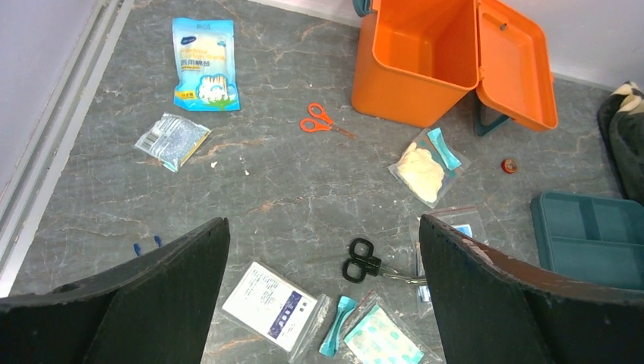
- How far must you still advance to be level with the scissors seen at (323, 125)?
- 32.1 centimetres.
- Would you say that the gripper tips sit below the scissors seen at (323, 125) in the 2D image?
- Yes.
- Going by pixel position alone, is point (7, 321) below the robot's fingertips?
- Yes.
